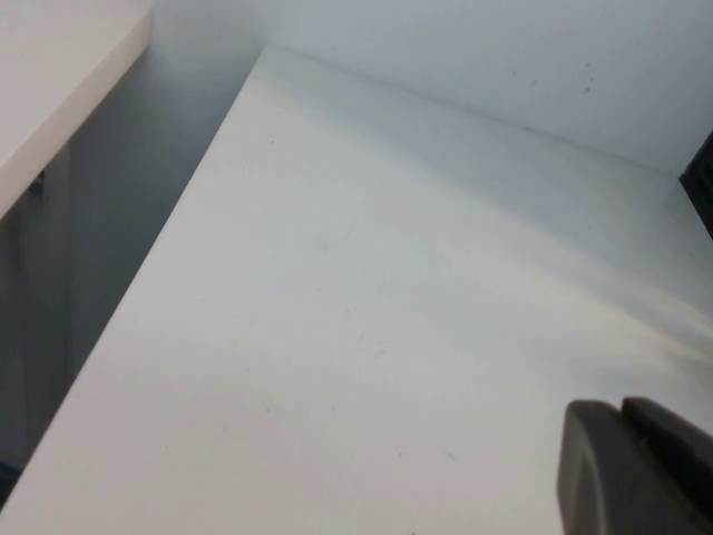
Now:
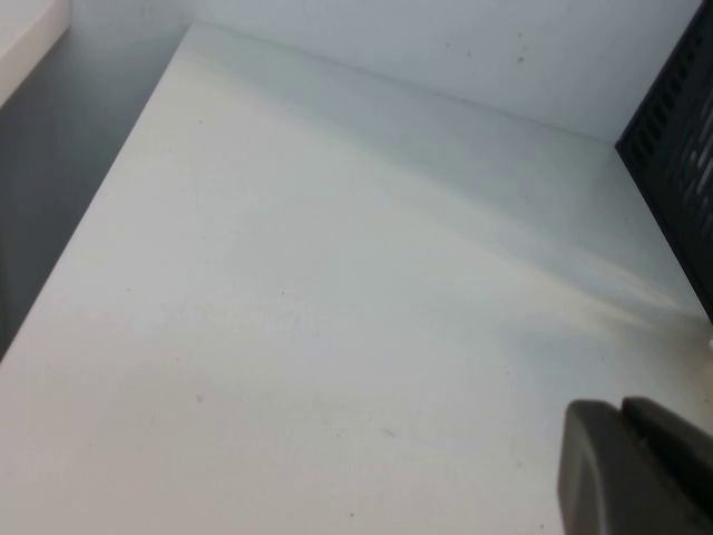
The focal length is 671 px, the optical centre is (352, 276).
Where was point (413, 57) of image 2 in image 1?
[479, 84]
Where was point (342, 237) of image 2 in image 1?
[405, 260]
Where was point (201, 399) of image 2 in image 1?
[268, 410]
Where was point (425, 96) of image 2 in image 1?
[488, 123]
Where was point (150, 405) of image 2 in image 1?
[221, 413]
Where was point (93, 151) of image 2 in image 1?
[163, 165]
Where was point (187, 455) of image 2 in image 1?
[255, 464]
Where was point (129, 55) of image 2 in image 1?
[204, 75]
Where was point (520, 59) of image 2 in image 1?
[586, 89]
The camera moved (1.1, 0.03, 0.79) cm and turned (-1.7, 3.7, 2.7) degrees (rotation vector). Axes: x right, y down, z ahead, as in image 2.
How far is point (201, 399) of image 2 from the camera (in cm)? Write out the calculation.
In image 1: (268, 410)
Lens distortion: small
Without the rotation = (268, 410) rotated by (1.7, -3.7, -2.7) degrees = (230, 395)
Shift in x = 230 − 201 = 29 px
Pixels from centre = 230 − 352 = -122 px
Depth = (focal length × move right − pixels from centre × move ahead) / shift = (671 × 1.1 − (-122) × 0.79) / 29 = (738.1 − (-96.38)) / 29 = 834.48 / 29 = 28.8 cm
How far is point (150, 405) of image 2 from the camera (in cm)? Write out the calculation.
In image 1: (221, 413)
Lens distortion: small
Without the rotation = (221, 413) rotated by (1.7, -3.7, -2.7) degrees = (183, 401)
Shift in x = 183 − 150 = 33 px
Pixels from centre = 183 − 352 = -169 px
Depth = (focal length × move right − pixels from centre × move ahead) / shift = (671 × 1.1 − (-169) × 0.79) / 33 = (738.1 − (-133.51)) / 33 = 871.61 / 33 = 26.4 cm
